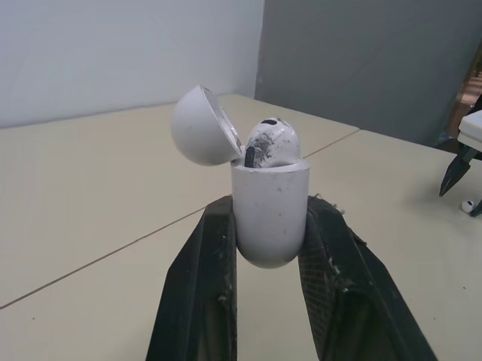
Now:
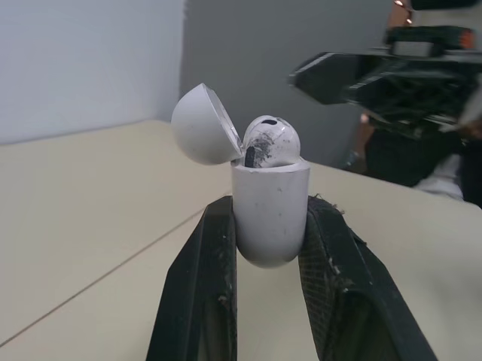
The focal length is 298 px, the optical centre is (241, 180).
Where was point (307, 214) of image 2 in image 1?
on the gripper
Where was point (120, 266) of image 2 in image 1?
hidden
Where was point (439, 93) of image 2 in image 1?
out of view
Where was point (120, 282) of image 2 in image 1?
hidden
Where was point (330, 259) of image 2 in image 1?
on the gripper
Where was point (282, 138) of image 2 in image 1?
moved
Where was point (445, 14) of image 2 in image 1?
out of view
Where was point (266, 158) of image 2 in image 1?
moved
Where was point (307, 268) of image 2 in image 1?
on the gripper
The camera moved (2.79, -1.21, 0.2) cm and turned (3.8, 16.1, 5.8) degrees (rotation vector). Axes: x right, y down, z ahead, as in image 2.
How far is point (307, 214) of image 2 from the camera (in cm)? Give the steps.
Same point in image 1: it moves with the camera, so can't triangulate
Depth ≈ 8.0 cm
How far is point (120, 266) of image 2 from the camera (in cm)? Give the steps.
Same point in image 1: hidden, so can't triangulate
Depth ≈ 27.9 cm
